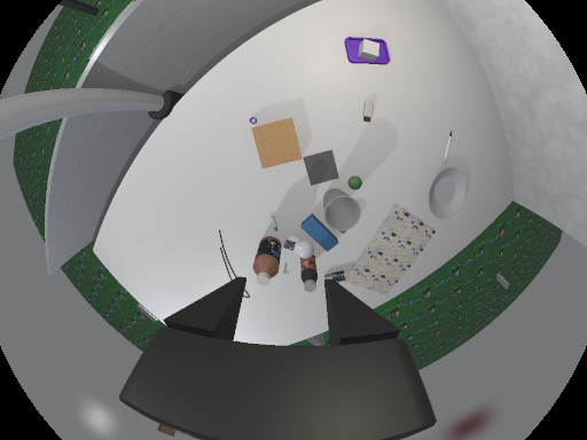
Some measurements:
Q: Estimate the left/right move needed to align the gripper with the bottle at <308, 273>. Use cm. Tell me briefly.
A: About 3.8cm right.
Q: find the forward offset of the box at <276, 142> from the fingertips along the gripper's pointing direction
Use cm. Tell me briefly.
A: Around 32.8cm forward.
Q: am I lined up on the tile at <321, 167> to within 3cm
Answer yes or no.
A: No.
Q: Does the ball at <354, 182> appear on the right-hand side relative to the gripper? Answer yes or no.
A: Yes.
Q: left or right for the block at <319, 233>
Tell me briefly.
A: Hmm, right.
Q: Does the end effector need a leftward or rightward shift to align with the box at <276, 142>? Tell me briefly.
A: It's left for the box at <276, 142>.
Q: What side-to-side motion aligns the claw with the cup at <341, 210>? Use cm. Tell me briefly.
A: It comes to 11.8cm right.
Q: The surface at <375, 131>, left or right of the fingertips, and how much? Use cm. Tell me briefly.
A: 19.9cm right.
